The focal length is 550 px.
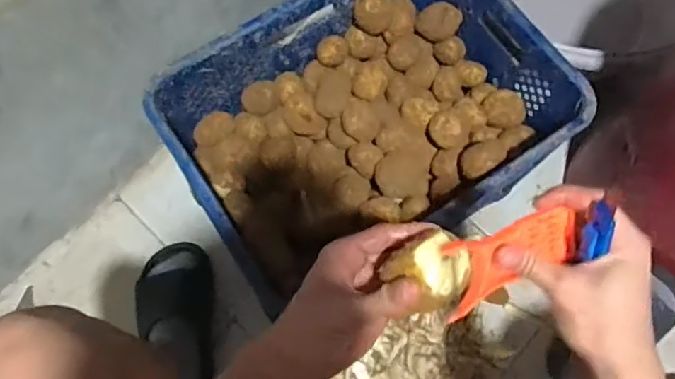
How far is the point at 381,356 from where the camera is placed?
86.7cm

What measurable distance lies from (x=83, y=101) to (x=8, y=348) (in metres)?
0.417

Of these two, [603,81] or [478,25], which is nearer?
[478,25]

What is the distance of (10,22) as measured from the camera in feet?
1.887

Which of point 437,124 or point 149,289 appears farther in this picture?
point 149,289

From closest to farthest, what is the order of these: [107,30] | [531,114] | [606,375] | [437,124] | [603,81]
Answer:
[606,375]
[107,30]
[437,124]
[531,114]
[603,81]

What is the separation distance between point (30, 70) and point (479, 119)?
585mm

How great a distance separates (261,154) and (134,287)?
0.984 ft

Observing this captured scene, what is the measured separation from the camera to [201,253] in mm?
906

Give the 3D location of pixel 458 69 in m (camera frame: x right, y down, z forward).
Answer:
(0.187, -0.185, 0.854)

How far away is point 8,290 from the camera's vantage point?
876mm

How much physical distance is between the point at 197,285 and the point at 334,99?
0.354 metres

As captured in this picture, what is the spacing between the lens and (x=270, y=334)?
0.385m

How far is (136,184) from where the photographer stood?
3.078 feet

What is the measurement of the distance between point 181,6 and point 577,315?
62.1 cm

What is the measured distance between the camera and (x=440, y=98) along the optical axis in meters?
0.845

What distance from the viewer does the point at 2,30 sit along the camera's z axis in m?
0.574

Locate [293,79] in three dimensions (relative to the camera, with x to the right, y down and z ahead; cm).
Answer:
(-6.6, -16.6, 83.8)

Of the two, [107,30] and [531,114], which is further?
[531,114]

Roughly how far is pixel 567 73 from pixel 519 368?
0.462 m

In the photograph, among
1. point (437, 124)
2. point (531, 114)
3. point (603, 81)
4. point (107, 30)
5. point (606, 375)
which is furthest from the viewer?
point (603, 81)

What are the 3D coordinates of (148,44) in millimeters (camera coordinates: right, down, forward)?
(-252, -193, 741)

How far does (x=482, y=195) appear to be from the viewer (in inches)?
26.55
